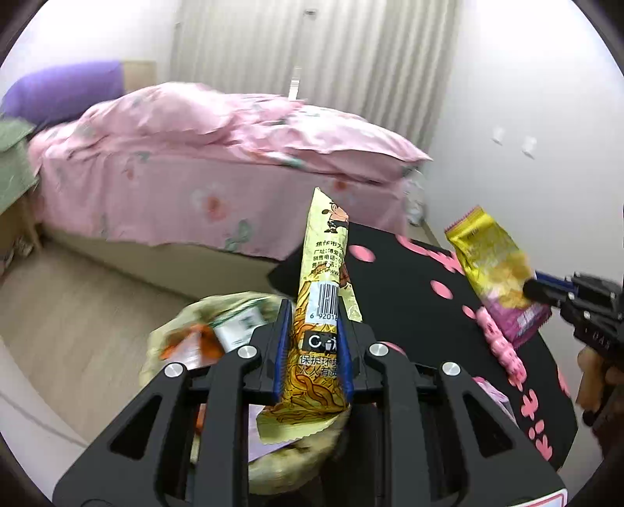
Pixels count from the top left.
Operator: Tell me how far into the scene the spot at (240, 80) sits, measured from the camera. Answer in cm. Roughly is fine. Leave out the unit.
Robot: 185
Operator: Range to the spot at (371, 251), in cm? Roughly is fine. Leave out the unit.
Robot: 43
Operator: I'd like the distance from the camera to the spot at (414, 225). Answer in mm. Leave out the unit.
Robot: 1870
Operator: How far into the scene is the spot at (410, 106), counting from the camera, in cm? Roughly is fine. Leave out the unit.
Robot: 183
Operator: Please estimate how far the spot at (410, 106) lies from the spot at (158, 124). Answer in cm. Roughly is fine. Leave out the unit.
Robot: 219
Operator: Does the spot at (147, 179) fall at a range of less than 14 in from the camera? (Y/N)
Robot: N.
